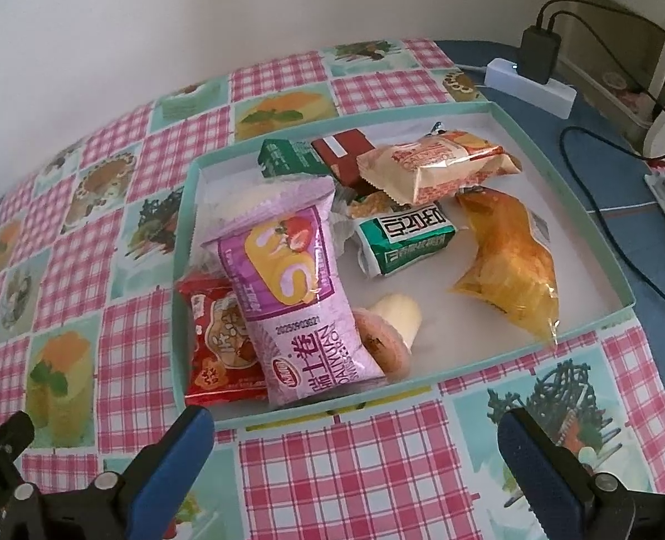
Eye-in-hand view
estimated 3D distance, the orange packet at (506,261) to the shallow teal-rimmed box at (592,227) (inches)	4.4
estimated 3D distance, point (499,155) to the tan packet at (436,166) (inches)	2.1
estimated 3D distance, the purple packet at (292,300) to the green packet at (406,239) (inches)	3.5
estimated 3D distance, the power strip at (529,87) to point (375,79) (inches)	7.2
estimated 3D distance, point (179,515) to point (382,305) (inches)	6.8
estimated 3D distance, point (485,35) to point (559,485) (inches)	24.1
